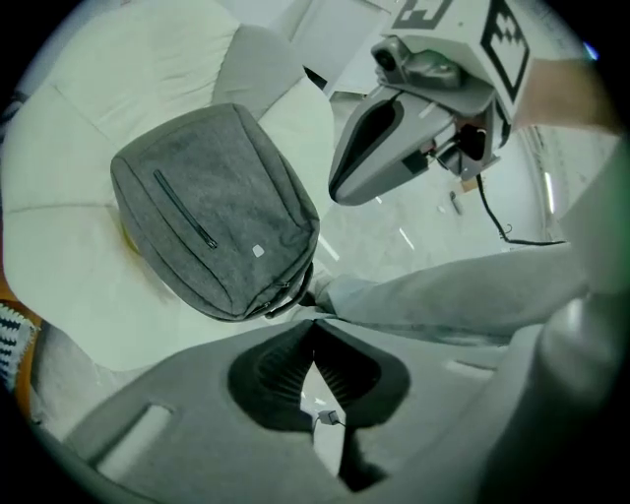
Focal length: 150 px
- Say the depth of the backpack at x=213, y=212. Measure in centimeters. Just the number.
= 20.3
- Find the distance between pixel x=421, y=206 and the camera. Measure in centimeters. Just the number.
= 108.9
- What's the distance to pixel x=388, y=196 from the camera position? Measure in centimeters. Just the number.
= 87.3
- For the log: distance between pixel x=240, y=328 and the backpack at x=213, y=212? Measure in centimeters. Just the number.
= 26.4
- Where along the depth axis is pixel x=271, y=202, counting from the camera? Measure in centimeters. Just the number.
= 26.9
- Find the depth of pixel x=350, y=271. Measure in centimeters. Just the number.
= 64.3
- Give the range difference of pixel x=421, y=250 relative to pixel x=240, y=328. Measure in centimeters. Just the number.
= 66.8
- Any idea how far pixel x=371, y=175 is from pixel x=271, y=202? Measure in centimeters. Just the number.
= 22.4
